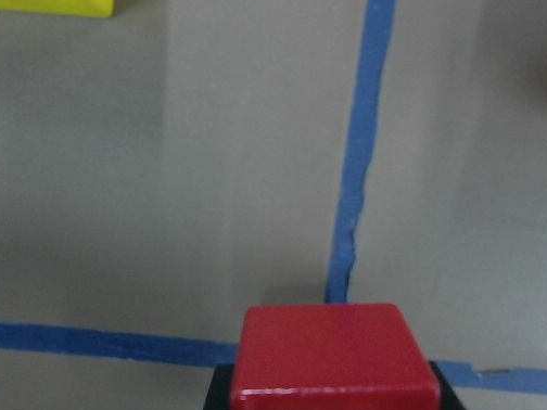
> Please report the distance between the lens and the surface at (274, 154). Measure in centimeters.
17 centimeters.
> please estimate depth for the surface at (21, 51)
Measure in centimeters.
16 centimeters.
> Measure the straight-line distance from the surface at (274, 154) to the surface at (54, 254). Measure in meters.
0.08 meters.
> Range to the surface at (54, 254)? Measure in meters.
0.17 meters.
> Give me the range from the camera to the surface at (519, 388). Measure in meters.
0.19 meters.
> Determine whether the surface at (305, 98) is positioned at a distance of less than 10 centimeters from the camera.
No.
